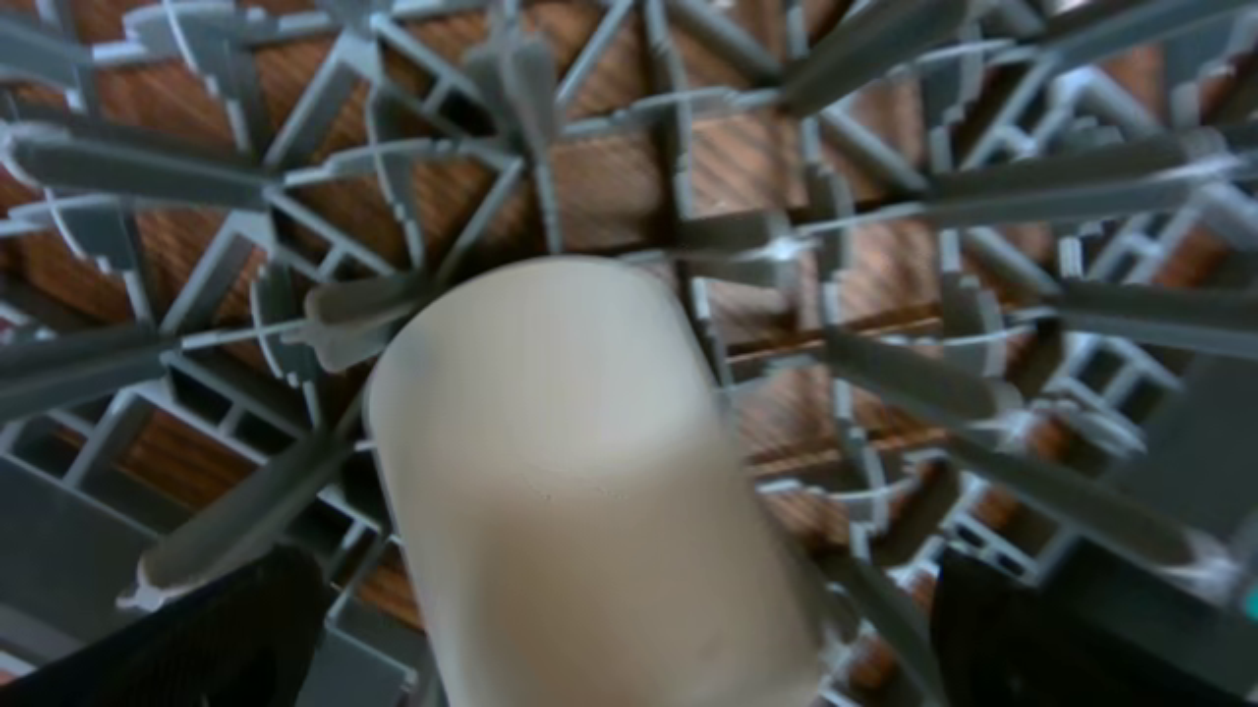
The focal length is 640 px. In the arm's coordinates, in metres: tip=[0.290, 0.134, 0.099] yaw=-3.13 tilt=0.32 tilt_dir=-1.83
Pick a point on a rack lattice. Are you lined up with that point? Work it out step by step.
Rack lattice: at (944, 197)
Where the gripper would land: (624, 581)
Gap right in the picture ≈ 0.091 m
Gap up in the picture ≈ 0.066 m
Picture right, in the arm's axes = (cos(yaw), sin(yaw)) = (cos(-3.13), sin(-3.13)) = (-1.000, -0.012)
Picture up, in the arm's axes = (-sin(yaw), cos(yaw)) = (0.012, -1.000)
Move = gap right × picture right + gap up × picture up = 0.091 × (-1.000, -0.012) + 0.066 × (0.012, -1.000) = (-0.090, -0.067) m
Goal = tip + move = (0.290, 0.134) + (-0.090, -0.067) = (0.200, 0.067) m
Distance to move = √((-0.090)² + (-0.067)²) = 0.112 m
Lined up (within 0.02 m)? 0.112 ≥ 0.02, so no
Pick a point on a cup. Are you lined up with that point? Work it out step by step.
Cup: at (572, 489)
Where the gripper would land: (624, 581)
Gap right in the picture ≈ -0.008 m
Gap up in the picture ≈ 0.012 m
Picture right, in the arm's axes = (cos(yaw), sin(yaw)) = (cos(-3.13), sin(-3.13)) = (-1.000, -0.012)
Picture up, in the arm's axes = (-sin(yaw), cos(yaw)) = (0.012, -1.000)
Move = gap right × picture right + gap up × picture up = -0.008 × (-1.000, -0.012) + 0.012 × (0.012, -1.000) = (0.008, -0.012) m
Goal = tip + move = (0.290, 0.134) + (0.008, -0.012) = (0.298, 0.122) m
Distance to move = √(0.008² + (-0.012)²) = 0.014 m
Lined up (within 0.02 m)? 0.014 < 0.02, so yes
